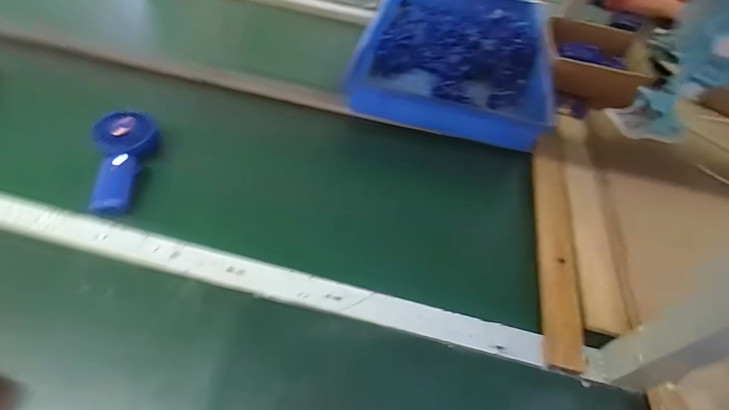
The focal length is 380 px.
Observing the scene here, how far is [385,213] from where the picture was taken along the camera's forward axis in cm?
63.3

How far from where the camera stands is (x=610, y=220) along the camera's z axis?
0.561 m

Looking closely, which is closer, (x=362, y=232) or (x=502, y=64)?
(x=362, y=232)

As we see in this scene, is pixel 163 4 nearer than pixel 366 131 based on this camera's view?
No

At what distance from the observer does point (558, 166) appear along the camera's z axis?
651mm

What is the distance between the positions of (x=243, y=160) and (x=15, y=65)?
0.422 m

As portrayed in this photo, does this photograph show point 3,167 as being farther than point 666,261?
Yes

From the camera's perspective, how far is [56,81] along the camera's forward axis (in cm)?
68.4

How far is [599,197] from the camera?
599mm

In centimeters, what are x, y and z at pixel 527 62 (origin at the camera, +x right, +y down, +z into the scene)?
(36.0, -31.5, 83.2)

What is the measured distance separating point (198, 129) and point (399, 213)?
36.2cm

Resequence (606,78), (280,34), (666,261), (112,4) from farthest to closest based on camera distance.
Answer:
(280,34)
(112,4)
(606,78)
(666,261)

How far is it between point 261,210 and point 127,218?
199mm

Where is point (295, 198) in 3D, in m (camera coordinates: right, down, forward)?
(-0.123, -0.012, 0.673)

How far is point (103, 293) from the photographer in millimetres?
452

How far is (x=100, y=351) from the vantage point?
406 millimetres

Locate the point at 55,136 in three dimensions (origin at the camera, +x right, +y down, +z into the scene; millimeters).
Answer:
(-563, -125, 687)

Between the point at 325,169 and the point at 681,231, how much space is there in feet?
1.757

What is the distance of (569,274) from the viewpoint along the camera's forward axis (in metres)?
0.505

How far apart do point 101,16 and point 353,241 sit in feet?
4.616

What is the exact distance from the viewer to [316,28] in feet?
5.541

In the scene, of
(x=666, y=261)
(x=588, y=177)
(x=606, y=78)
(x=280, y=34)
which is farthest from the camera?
(x=280, y=34)

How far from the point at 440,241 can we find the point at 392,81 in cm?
43.3
